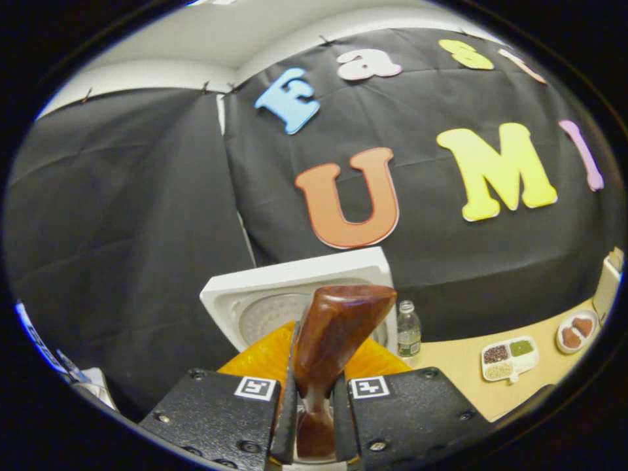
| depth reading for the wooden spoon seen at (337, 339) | 6.5 cm |
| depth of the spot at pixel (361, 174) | 58.5 cm |
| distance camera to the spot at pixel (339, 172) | 61.3 cm |
